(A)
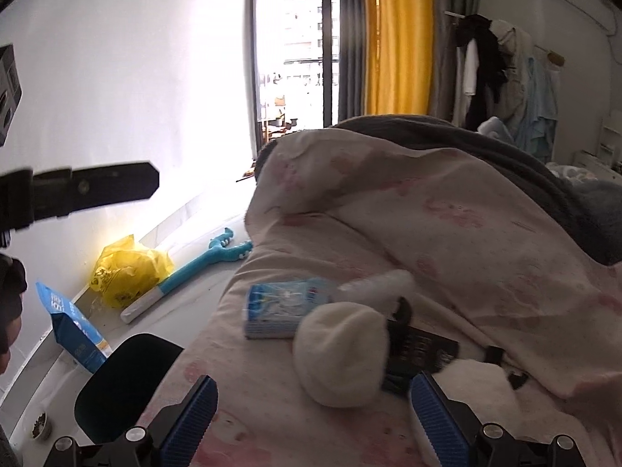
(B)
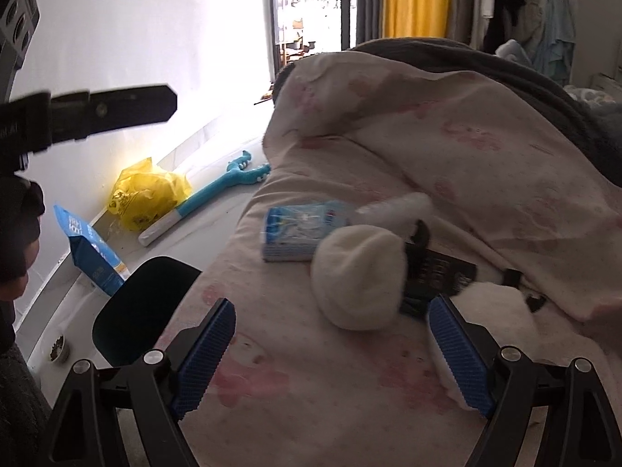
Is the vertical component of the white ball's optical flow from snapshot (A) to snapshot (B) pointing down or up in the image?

Up

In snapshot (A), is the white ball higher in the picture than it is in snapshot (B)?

No

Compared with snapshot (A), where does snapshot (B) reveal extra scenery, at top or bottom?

Bottom

